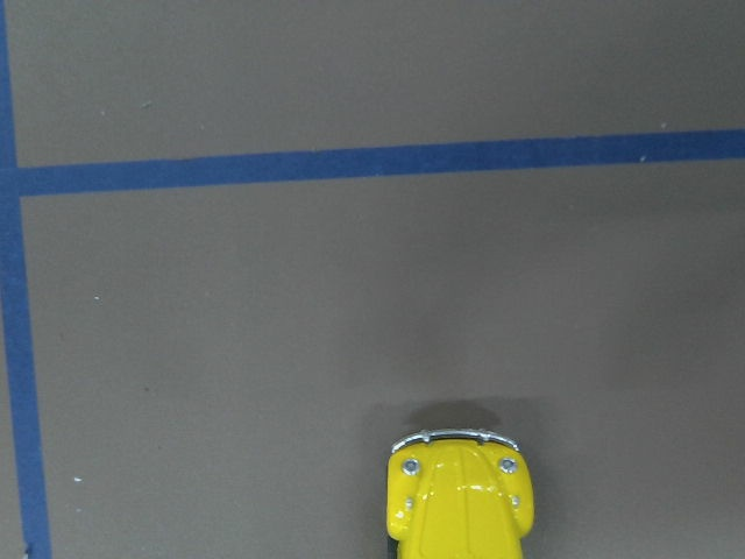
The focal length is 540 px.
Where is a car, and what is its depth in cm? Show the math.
Pixel: (459, 482)
Endpoints: (388, 493), (532, 493)
Apparent size = 532 − 388 = 144 px
True size ≈ 4.7 cm
Distance = focal length × true size ÷ apparent size = 540 × 4.7 ÷ 144 = 17.6 cm
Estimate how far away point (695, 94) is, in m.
0.188
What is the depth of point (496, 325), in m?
0.194
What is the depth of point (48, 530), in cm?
20.0
